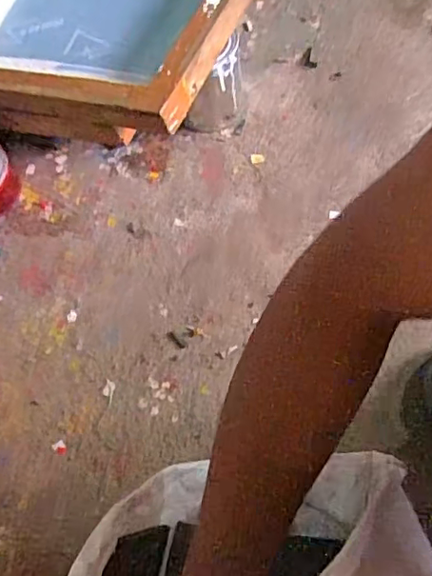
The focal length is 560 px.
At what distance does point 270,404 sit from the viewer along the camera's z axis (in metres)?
0.381

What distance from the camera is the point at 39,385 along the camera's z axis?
728 mm

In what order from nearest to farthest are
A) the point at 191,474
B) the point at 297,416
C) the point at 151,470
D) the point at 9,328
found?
the point at 297,416 → the point at 191,474 → the point at 151,470 → the point at 9,328

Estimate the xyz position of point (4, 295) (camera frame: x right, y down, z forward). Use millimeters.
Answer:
(-285, 10, 783)

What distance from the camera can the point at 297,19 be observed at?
89.3cm

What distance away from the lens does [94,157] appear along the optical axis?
2.754ft

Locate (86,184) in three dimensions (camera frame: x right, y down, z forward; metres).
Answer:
(-0.186, -0.151, 0.830)

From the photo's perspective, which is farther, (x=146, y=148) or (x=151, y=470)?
(x=146, y=148)

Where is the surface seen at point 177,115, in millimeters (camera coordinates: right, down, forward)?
(-40, -184, 604)

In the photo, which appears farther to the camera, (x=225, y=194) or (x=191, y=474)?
(x=225, y=194)

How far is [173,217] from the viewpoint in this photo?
79.2cm

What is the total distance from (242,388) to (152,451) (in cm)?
33.7

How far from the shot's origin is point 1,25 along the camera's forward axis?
0.803m

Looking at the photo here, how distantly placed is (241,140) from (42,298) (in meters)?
0.360

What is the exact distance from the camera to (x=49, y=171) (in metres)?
0.847

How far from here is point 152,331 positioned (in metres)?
0.736

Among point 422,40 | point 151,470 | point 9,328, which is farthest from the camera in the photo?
point 422,40

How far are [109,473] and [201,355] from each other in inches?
6.98

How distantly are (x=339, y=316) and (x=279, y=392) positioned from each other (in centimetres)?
6.6

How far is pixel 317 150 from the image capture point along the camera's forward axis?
2.722 feet

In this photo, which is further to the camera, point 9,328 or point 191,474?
point 9,328

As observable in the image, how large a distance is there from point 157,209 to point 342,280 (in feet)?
1.570

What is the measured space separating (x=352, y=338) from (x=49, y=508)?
1.561ft
